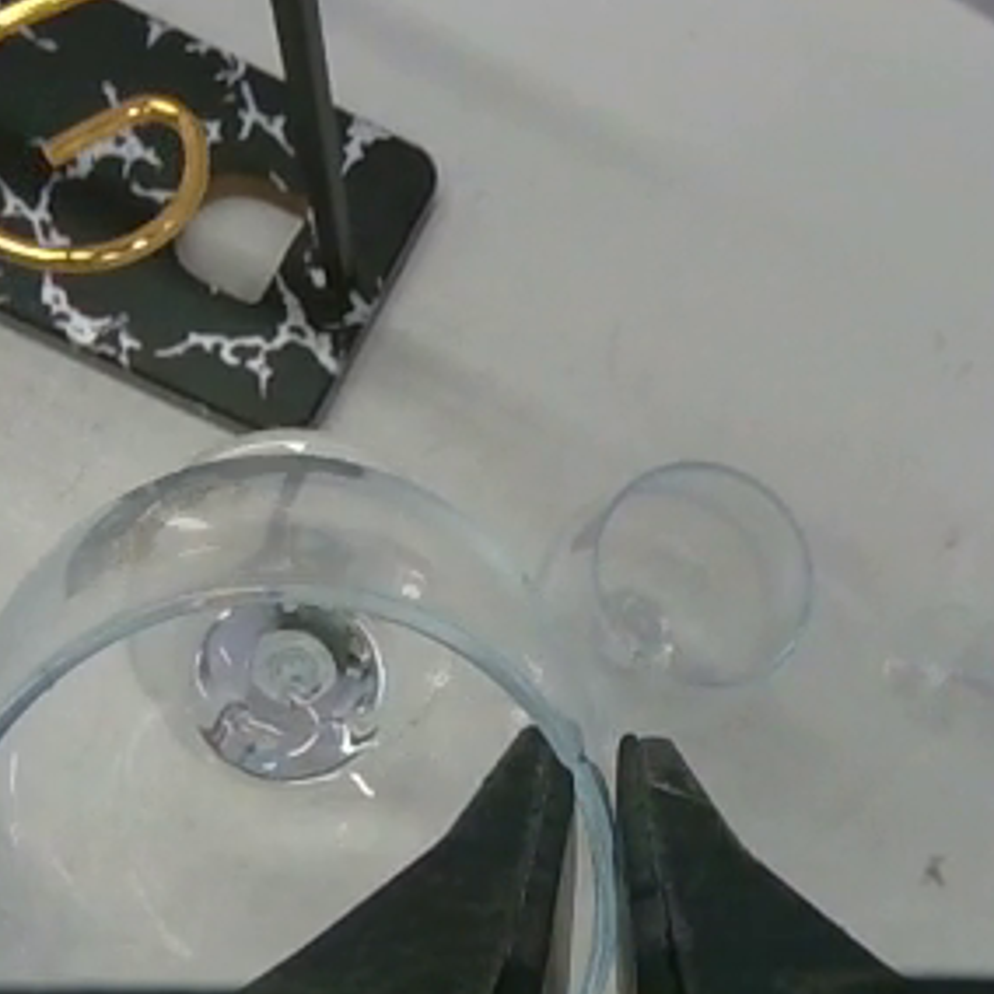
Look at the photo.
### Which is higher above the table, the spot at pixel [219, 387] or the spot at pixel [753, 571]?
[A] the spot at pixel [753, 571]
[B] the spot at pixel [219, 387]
[A] the spot at pixel [753, 571]

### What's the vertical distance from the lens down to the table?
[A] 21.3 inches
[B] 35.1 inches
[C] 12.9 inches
[A] 21.3 inches

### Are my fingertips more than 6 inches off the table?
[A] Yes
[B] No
[A] Yes

